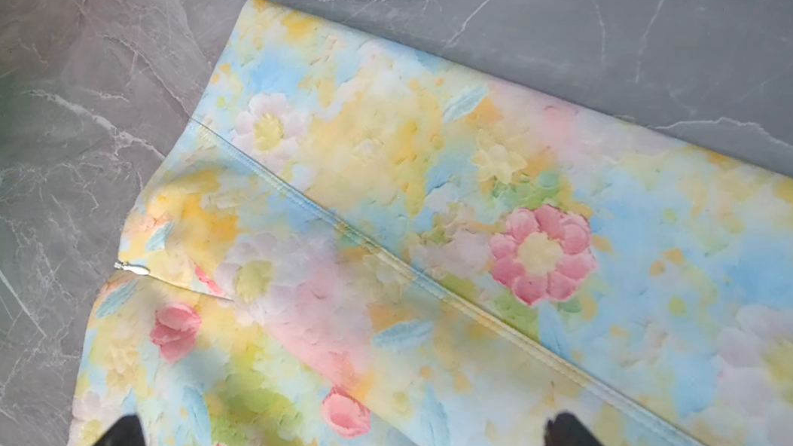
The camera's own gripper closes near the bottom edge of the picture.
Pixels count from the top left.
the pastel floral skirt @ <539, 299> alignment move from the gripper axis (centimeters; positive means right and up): [+10, -8]
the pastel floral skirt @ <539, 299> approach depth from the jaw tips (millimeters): 125
